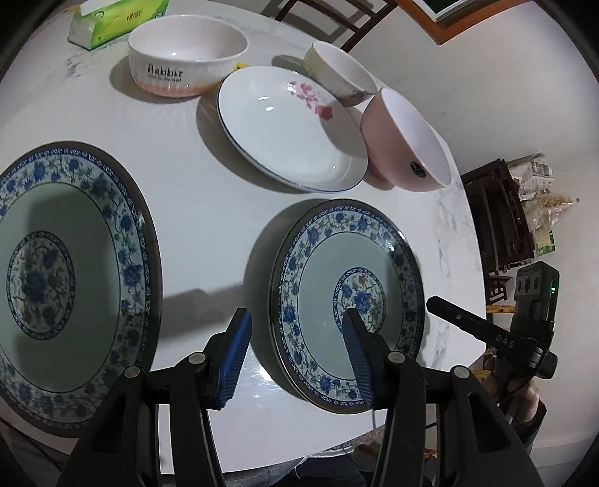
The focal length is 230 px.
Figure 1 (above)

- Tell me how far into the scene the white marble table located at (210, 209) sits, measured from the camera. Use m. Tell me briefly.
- I'd estimate 0.159 meters.
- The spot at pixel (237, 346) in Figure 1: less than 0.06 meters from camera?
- no
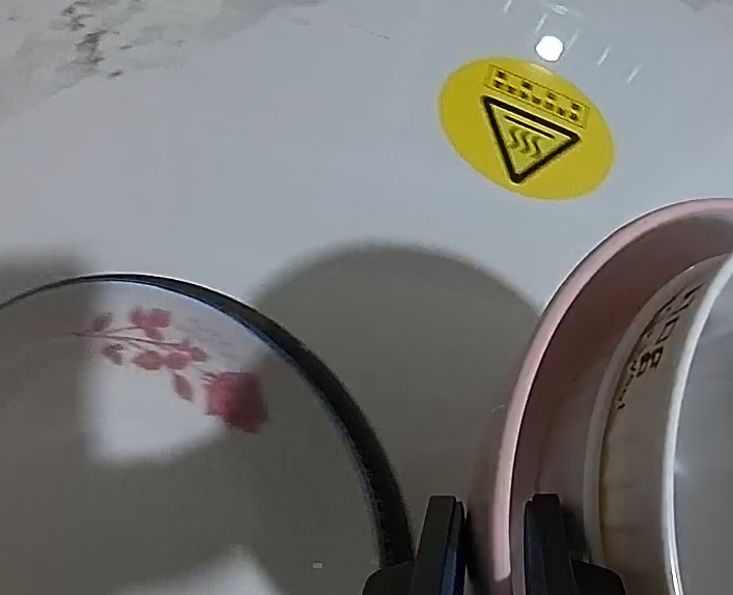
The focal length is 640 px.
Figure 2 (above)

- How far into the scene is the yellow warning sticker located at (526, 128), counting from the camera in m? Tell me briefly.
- It's roughly 0.316 meters from the lens.
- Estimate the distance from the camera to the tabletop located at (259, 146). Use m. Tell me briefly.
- Approximately 0.283 meters.
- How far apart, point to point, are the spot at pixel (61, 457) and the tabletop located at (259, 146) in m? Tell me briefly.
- Somewhere around 0.157 meters.
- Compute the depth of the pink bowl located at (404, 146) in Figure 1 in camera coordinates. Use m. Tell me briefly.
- About 0.195 meters.
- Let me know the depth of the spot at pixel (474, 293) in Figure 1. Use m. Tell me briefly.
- 0.429 meters, roughly.
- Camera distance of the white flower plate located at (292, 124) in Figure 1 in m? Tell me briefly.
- Approximately 0.226 meters.
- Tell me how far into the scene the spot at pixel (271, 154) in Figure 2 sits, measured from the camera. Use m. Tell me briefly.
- Somewhere near 0.282 meters.
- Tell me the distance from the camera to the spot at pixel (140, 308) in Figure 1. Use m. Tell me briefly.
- 0.108 meters.
